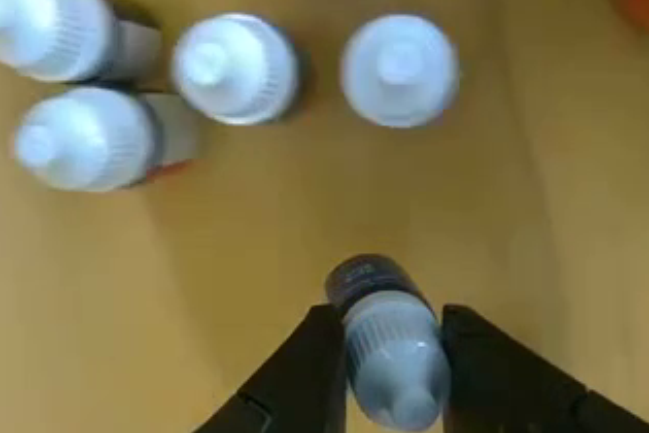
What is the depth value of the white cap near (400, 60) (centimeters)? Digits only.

10.2

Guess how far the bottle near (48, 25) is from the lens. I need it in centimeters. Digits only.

10.4

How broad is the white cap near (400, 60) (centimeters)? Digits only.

1.8

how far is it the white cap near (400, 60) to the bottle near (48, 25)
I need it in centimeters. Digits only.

5.5

